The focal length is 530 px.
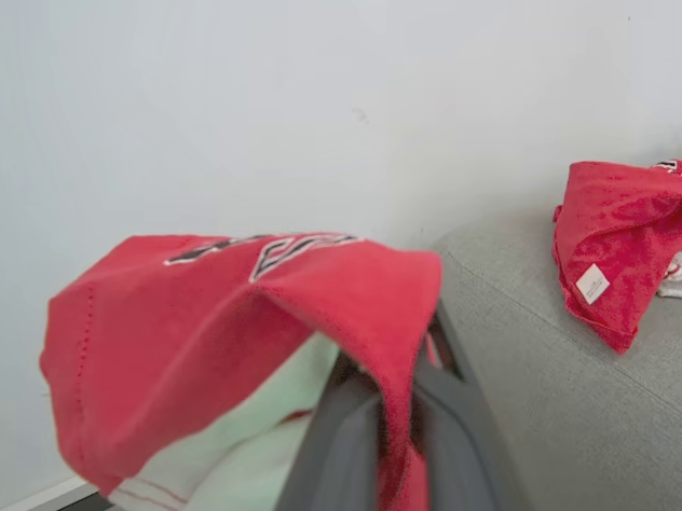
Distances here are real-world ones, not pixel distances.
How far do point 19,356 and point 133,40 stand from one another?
11.73 inches

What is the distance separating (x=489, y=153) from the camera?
30.40 inches

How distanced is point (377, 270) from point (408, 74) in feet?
1.841

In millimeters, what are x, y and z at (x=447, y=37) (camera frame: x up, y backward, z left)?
(260, -618, -127)

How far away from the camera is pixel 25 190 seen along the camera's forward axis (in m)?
0.433

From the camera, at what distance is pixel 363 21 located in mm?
541

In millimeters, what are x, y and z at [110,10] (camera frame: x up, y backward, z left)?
(185, -409, 172)

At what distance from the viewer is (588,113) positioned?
88.5cm

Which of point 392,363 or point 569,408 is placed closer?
point 392,363

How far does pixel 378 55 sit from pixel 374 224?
0.217 metres

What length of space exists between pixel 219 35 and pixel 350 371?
44.7 centimetres

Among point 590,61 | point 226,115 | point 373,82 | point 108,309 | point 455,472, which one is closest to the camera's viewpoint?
point 455,472

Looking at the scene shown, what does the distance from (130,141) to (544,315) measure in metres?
0.405

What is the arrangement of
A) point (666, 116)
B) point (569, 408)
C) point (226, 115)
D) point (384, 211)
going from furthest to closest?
point (666, 116) → point (384, 211) → point (226, 115) → point (569, 408)

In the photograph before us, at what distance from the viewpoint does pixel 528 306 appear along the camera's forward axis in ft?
1.643

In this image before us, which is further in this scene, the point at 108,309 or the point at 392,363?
the point at 108,309

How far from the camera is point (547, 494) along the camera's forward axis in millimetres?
478

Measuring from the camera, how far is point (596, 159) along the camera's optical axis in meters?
0.978

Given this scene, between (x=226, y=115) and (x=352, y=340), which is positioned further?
(x=226, y=115)

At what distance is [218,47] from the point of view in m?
0.470

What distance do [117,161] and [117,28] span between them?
0.107 metres

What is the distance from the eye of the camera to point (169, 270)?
133 millimetres

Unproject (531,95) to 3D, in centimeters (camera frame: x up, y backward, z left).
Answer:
(23.9, -76.4, -28.5)
